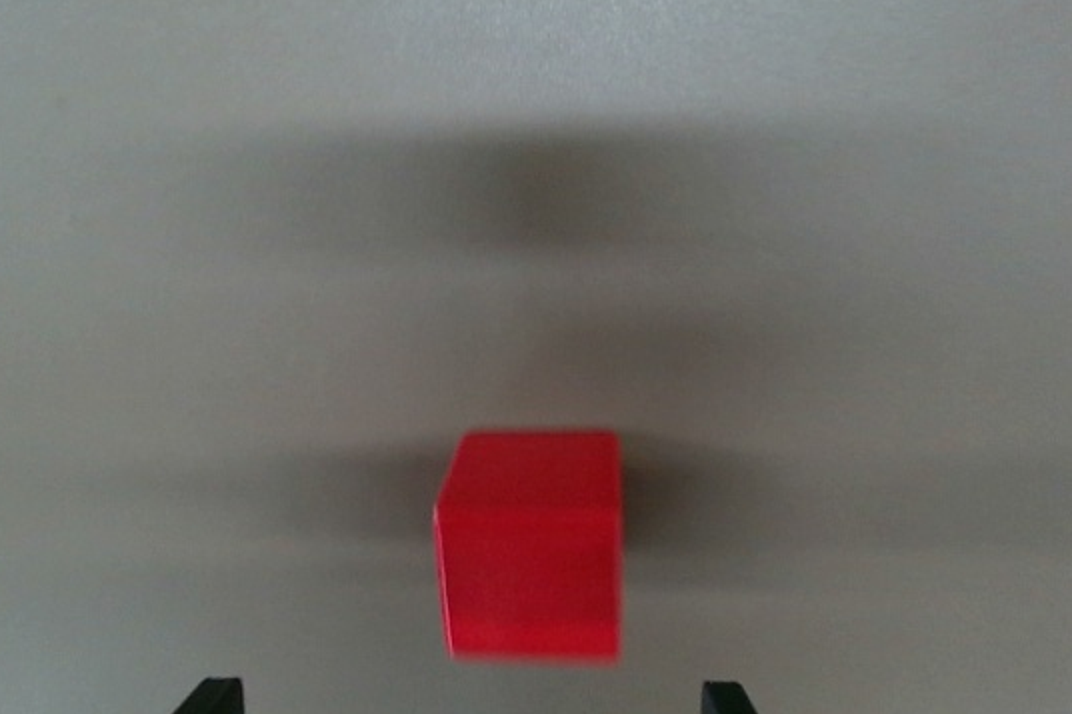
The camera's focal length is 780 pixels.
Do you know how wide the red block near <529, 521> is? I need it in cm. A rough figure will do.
about 5 cm
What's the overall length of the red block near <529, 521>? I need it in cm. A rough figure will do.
about 6 cm
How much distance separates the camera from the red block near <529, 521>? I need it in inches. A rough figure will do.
about 7 in
